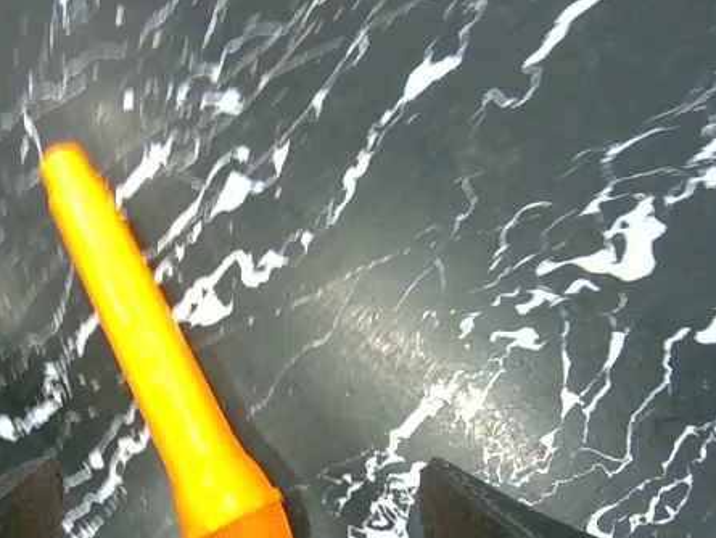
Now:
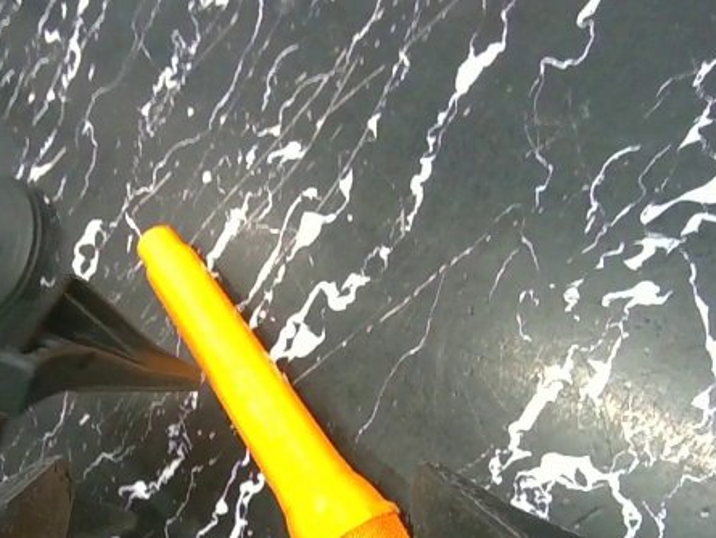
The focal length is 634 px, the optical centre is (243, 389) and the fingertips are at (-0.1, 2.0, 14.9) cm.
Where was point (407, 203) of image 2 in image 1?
[337, 195]
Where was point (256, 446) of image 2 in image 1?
[153, 415]
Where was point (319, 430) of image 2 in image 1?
[217, 408]
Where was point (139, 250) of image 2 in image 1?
[43, 171]
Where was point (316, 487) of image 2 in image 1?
[209, 466]
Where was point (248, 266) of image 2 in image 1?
[161, 215]
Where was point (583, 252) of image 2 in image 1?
[485, 288]
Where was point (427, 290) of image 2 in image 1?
[340, 287]
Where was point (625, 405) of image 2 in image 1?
[489, 431]
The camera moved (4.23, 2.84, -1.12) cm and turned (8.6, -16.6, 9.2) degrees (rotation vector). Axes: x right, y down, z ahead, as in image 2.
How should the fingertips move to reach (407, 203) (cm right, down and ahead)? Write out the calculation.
Same point in image 1: (337, 195)
Lens distortion: small
Without the rotation = (337, 195) rotated by (-8.6, 16.6, -9.2) degrees = (503, 256)
Disparity in x = 503 − 407 = 96 px
Pixels from centre = 503 − 243 = 260 px
Depth = (focal length × move right − pixels from centre × move ahead) / disparity = (634 × 4.23 − 260 × (-1.12)) / 96 = (2681.82 − (-291.2)) / 96 = 2973.02 / 96 = 31.0 cm
Right of the camera = (x − centre x) × depth / focal length = (407 − 243) × 31.0 / 634 = 8.0 cm
Down from the camera = (y − centre y) × depth / focal length = (203 − 389) × 31.0 / 634 = -9.1 cm
From the fingertips = (right, down, depth) − fingertips = (8.0, -9.1, 31.0) − (-0.1, 2.0, 14.9) = (8.1, -11.1, 16.1) cm
If I closed now, would that point be between the fingertips? no
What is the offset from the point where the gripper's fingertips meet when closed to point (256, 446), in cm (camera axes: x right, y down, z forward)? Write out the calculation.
Same point in image 1: (153, 415)
Lens distortion: small
Without the rotation = (153, 415) rotated by (-8.6, 16.6, -9.2) degrees = (351, 512)
Disparity in x = 351 − 256 = 95 px
Pixels from centre = 351 − 243 = 108 px
Depth = (focal length × move right − pixels from centre × move ahead) / disparity = (634 × 4.23 − 108 × (-1.12)) / 95 = (2681.82 − (-120.96)) / 95 = 2802.78 / 95 = 29.5 cm
Right of the camera = (x − centre x) × depth / focal length = (256 − 243) × 29.5 / 634 = 0.6 cm
Down from the camera = (y − centre y) × depth / focal length = (446 − 389) × 29.5 / 634 = 2.7 cm
From the fingertips = (right, down, depth) − fingertips = (0.6, 2.7, 29.5) − (-0.1, 2.0, 14.9) = (0.7, 0.7, 14.6) cm
If I closed now, would that point be between the fingertips? no
